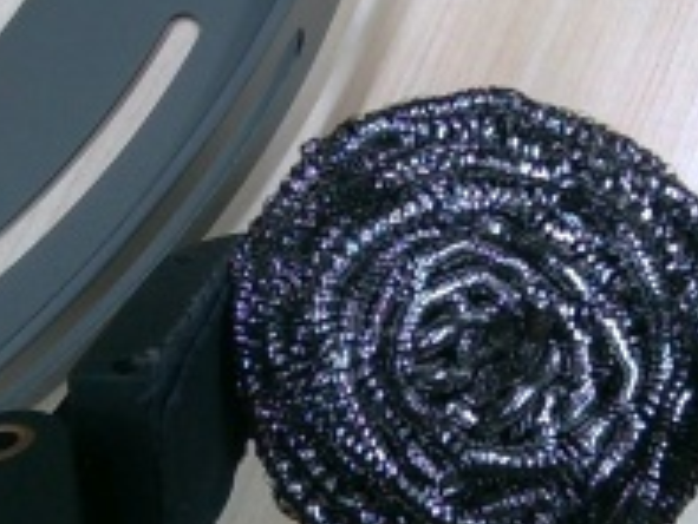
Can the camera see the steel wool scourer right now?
Yes
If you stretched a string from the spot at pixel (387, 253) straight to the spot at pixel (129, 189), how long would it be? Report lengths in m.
0.114
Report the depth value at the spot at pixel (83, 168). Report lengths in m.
0.181
